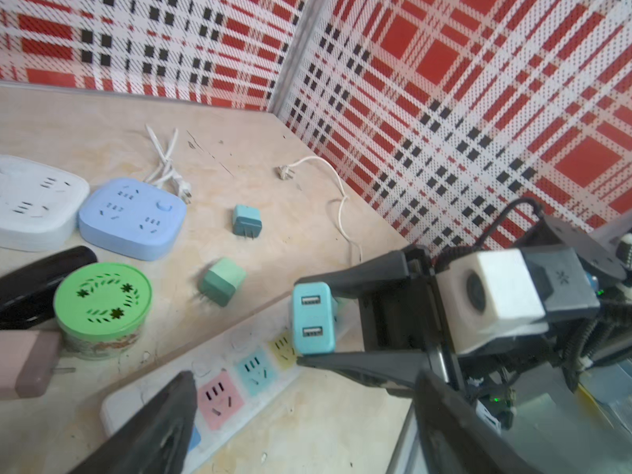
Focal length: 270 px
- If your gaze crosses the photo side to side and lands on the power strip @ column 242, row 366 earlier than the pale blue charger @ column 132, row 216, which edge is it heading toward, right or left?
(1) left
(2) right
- 1
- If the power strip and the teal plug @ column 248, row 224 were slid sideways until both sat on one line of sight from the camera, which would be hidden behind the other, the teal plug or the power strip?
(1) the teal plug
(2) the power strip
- 1
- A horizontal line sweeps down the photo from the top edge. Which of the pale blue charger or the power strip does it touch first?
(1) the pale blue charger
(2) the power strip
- 1
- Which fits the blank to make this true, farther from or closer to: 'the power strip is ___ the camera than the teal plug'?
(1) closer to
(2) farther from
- 1
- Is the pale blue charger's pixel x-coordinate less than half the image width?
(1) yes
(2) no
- 1
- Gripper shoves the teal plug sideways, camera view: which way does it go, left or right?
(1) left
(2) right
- 1
